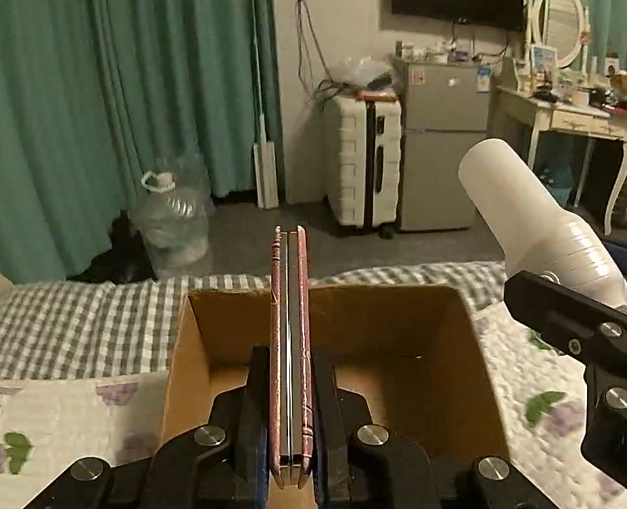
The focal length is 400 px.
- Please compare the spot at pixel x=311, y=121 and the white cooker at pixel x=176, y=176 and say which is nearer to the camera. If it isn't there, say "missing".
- missing
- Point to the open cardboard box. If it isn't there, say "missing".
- x=463, y=333
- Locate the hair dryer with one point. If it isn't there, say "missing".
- x=533, y=218
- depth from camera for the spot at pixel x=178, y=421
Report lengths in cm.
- 22.8 centimeters
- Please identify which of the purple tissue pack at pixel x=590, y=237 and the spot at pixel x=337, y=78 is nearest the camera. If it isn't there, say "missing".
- missing
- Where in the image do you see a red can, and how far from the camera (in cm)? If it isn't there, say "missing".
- missing
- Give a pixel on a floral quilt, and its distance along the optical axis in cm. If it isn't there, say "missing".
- x=56, y=417, 29.5 centimeters
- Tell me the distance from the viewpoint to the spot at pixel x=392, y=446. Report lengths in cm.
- 7.4 centimeters
